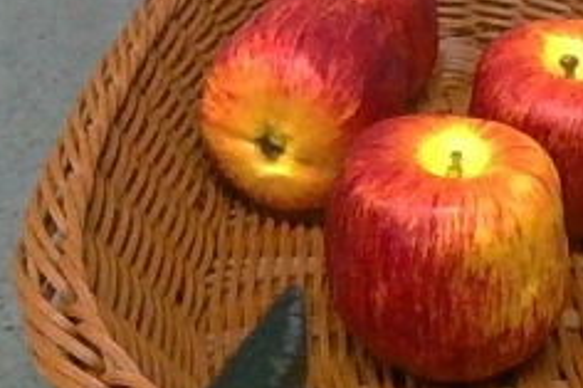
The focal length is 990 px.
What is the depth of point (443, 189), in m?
0.25
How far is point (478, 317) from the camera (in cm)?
24.5
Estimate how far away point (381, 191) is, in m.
0.25
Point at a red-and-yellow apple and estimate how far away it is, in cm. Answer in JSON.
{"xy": [310, 67], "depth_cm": 30.9}
